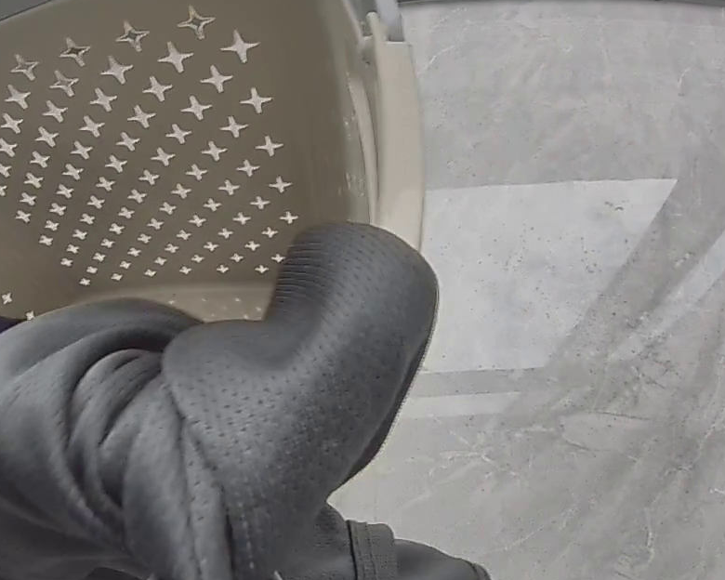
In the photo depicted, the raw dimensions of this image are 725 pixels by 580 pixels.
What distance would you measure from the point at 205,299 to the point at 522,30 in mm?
636

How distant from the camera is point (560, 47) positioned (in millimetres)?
698

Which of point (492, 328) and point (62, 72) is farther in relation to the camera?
point (492, 328)

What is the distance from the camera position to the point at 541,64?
2.231 feet

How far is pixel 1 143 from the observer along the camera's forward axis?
11.48 inches

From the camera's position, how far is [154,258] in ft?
1.471

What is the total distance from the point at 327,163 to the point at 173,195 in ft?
0.470

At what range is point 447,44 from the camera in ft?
2.324

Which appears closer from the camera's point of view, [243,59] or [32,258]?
[243,59]

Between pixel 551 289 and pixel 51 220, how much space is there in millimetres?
496

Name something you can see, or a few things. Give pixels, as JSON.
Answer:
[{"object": "black garment", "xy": [129, 459]}]

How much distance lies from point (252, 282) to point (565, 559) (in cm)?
38.4

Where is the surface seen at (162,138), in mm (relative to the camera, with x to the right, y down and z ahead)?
(-139, -111, 317)

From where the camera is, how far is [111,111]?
0.289 m

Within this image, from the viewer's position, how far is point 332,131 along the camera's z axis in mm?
284

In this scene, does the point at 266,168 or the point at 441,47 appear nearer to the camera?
the point at 266,168

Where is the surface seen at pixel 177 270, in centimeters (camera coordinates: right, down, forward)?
(-18.7, -2.1, 46.8)

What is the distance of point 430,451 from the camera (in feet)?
1.399
